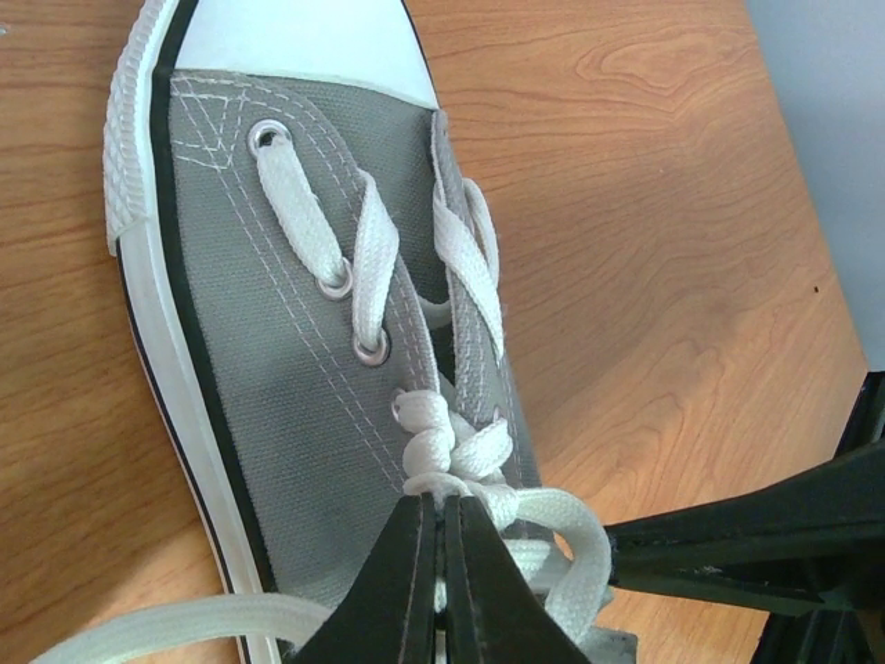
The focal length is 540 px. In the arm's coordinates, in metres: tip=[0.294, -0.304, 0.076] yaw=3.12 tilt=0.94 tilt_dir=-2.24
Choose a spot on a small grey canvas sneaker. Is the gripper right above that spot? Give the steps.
Small grey canvas sneaker: at (277, 415)
Where the gripper would land: (350, 520)
Offset right in the image ≈ -0.017 m
Offset up in the image ≈ 0.022 m
Image right, in the arm's axes = (cos(yaw), sin(yaw)) = (cos(3.12), sin(3.12)) = (-1.000, 0.022)
Image up, in the arm's axes = (-sin(yaw), cos(yaw)) = (-0.022, -1.000)
Move = offset right · image right + offset up · image up = -0.017 · (-1.000, 0.022) + 0.022 · (-0.022, -1.000) = (0.017, -0.022) m
Goal = tip + move = (0.294, -0.304) + (0.017, -0.022) = (0.311, -0.326) m
Distance to move = √(0.017² + (-0.022)²) = 0.028 m
Lined up (within 0.02 m)? 0.028 ≥ 0.02, so no
